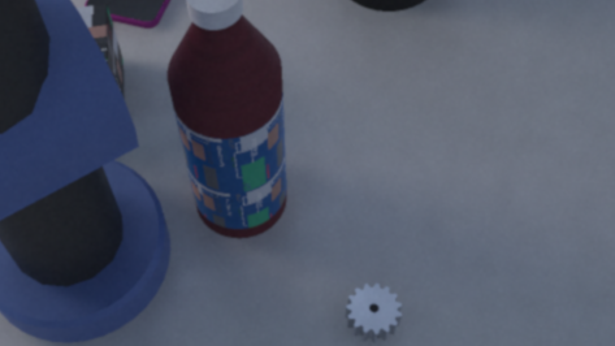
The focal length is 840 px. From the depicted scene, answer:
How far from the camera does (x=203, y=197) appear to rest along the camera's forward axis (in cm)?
57.9

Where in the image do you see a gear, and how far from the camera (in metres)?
[373,312], 0.567 metres

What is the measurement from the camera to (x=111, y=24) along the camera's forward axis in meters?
0.66

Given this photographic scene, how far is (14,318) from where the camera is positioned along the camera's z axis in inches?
21.53

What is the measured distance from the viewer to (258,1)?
736 mm

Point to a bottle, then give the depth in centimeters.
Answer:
(229,111), 48.5 centimeters

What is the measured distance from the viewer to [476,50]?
27.80 inches

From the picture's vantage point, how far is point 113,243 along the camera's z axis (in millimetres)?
560

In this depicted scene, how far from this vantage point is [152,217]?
584 mm
